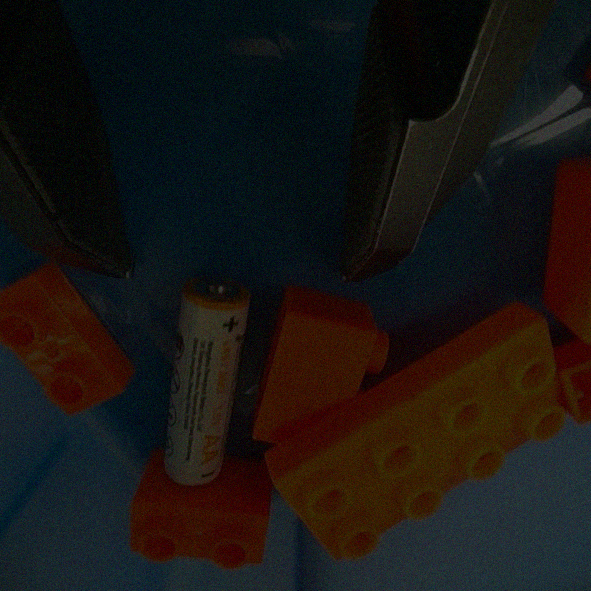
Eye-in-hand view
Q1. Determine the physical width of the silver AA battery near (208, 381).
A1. 0.014m

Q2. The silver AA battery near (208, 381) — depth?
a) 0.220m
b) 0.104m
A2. b)

